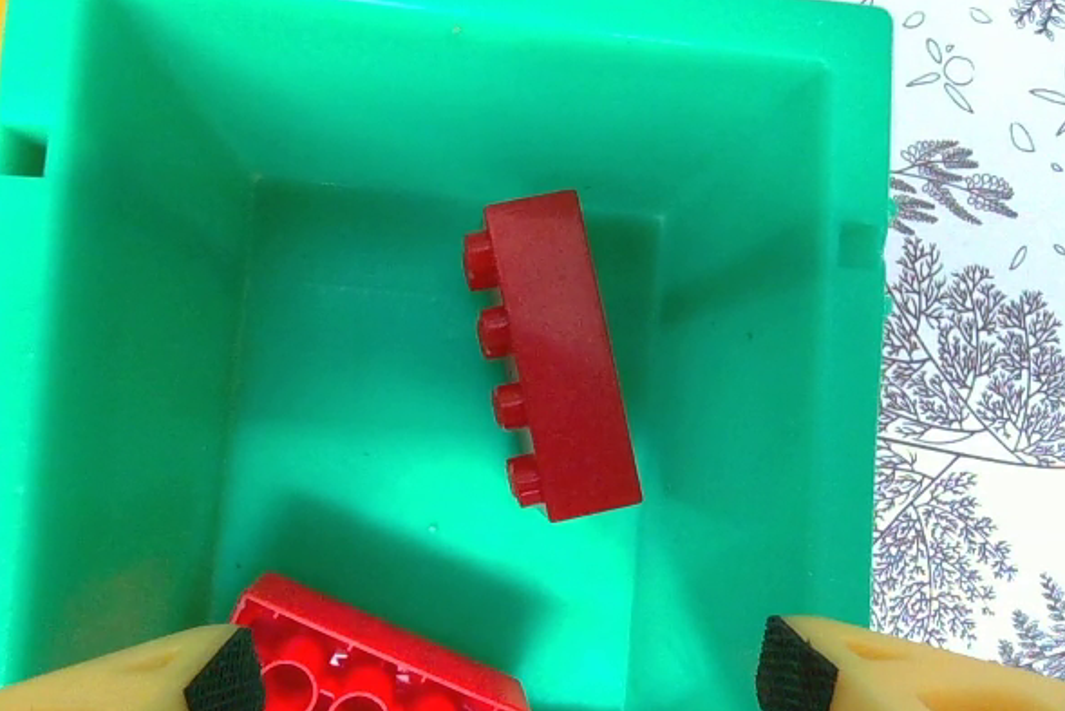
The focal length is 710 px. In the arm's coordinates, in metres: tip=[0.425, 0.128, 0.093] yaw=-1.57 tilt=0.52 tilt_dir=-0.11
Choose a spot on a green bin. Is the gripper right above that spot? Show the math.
Green bin: pixel (134, 167)
Spot straight below the gripper: (486, 560)
Offset right in the image ~ -0.055 m
Offset up in the image ~ 0.070 m
Image right, in the arm's axes = (cos(yaw), sin(yaw)) = (cos(-1.57), sin(-1.57)) = (0.001, -1.000)
Image up, in the arm's axes = (-sin(yaw), cos(yaw)) = (1.000, 0.001)
Move = offset right * image right + offset up * image up = -0.055 * (0.001, -1.000) + 0.070 * (1.000, 0.001) = (0.070, 0.055) m
Target = tip + move = (0.425, 0.128) + (0.070, 0.055) = (0.495, 0.183) m
Distance to move = sqrt(0.070**2 + 0.055**2) = 0.089 m
Lined up (within 0.02 m)? 0.089 >= 0.02, so no
